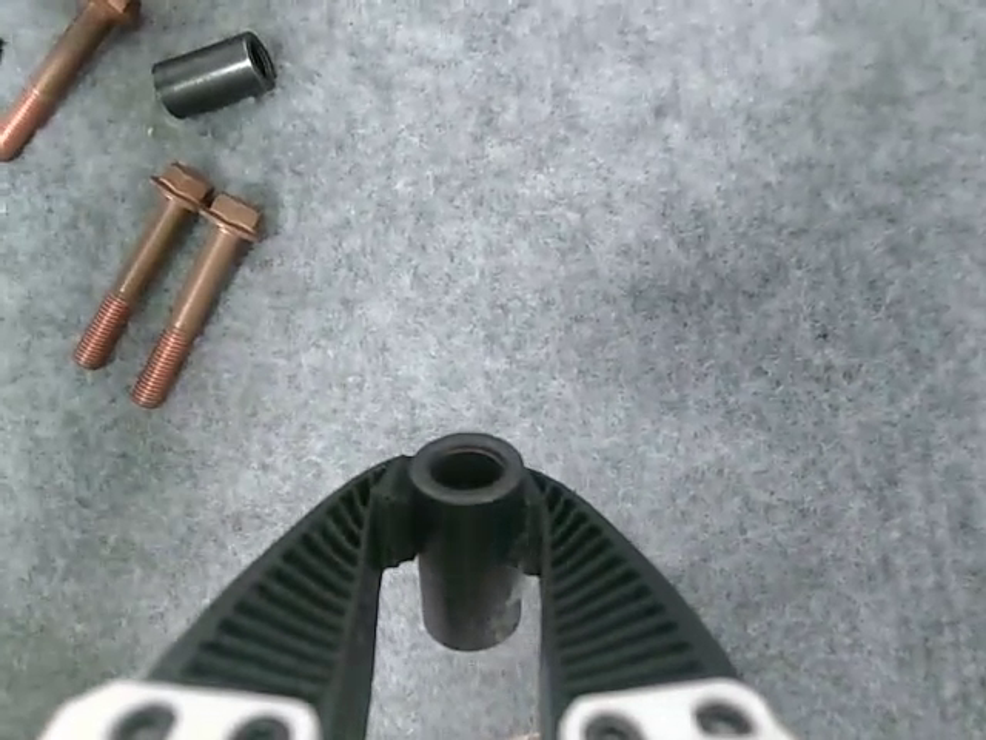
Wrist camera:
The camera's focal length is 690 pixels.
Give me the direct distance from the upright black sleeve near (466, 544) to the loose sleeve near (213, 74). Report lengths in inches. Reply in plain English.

Straight-line distance, the upright black sleeve near (466, 544) to the loose sleeve near (213, 74): 7.1 in.

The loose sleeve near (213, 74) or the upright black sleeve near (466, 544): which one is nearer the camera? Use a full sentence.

Weighing the loose sleeve near (213, 74) against the upright black sleeve near (466, 544) for camera distance, the nearer is the upright black sleeve.

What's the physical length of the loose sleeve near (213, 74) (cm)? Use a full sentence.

The longest visible dimension of the loose sleeve near (213, 74) is 3.8 cm.

